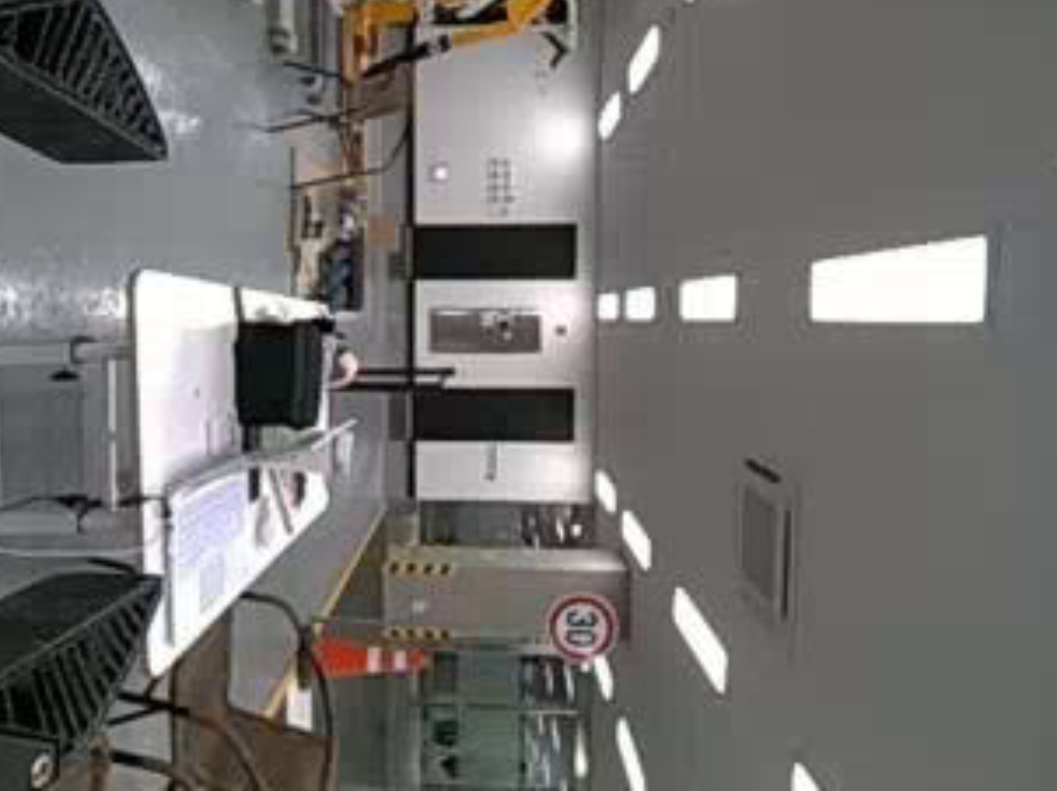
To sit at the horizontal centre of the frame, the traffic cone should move right.
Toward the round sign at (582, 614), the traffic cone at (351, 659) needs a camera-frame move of 57.3 inches to the right, 10.5 inches up and 2.4 inches forward.
